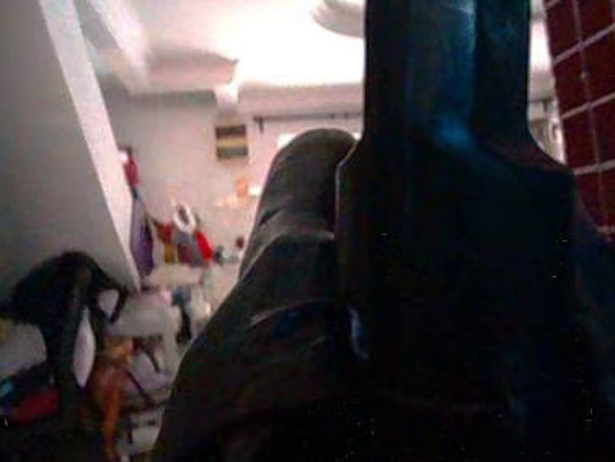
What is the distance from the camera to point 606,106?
494 millimetres

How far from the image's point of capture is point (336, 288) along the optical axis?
63 millimetres

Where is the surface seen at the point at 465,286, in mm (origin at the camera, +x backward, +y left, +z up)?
(-56, -14, -5)

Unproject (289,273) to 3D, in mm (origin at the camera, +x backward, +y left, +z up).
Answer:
(-66, 2, -4)

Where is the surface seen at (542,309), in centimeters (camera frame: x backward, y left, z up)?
(-5.7, -2.0, -0.7)

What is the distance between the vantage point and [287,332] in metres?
0.06

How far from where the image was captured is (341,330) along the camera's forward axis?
6.1cm

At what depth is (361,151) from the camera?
61mm

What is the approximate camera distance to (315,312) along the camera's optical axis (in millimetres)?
63

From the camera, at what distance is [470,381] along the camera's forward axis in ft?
0.18

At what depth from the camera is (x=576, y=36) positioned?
20.74 inches

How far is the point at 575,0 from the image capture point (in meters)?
0.52
